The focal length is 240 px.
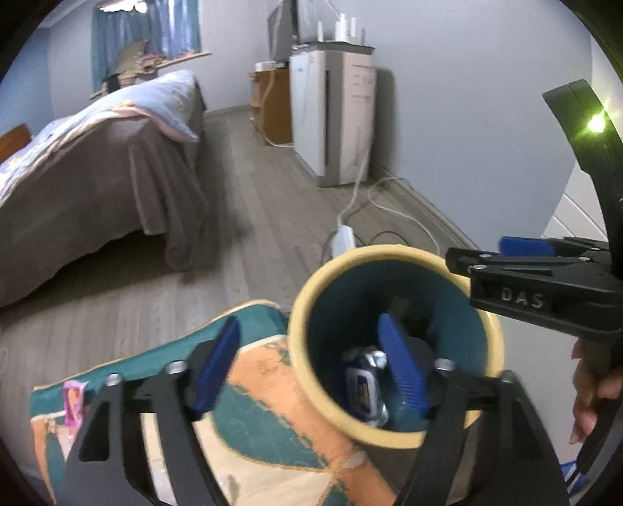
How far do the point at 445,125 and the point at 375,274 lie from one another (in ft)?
1.89

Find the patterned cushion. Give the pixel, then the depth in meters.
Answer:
(265, 393), 0.209 meters

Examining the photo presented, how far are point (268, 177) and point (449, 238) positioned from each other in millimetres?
792

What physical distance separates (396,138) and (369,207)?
29.8cm

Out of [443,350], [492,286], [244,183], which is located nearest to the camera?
[492,286]

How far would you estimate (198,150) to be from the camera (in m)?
1.43

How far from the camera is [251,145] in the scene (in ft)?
4.61

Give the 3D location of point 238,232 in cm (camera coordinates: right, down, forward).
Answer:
(-24.1, -7.9, 76.0)

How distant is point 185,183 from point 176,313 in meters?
0.38

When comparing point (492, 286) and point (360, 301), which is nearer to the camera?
point (492, 286)

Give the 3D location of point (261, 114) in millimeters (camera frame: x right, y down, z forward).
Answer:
(-306, -854, 1236)

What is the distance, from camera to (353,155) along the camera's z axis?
2.938 feet

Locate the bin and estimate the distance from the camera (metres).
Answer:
[300,323], 0.239 metres

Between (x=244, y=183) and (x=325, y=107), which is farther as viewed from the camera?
(x=244, y=183)

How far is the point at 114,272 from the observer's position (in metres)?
0.63

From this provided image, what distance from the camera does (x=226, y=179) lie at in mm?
1048

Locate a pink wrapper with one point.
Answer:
(74,401)

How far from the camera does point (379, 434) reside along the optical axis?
0.513ft

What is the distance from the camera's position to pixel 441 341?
32.7 cm

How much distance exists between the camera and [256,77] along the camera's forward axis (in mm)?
1101
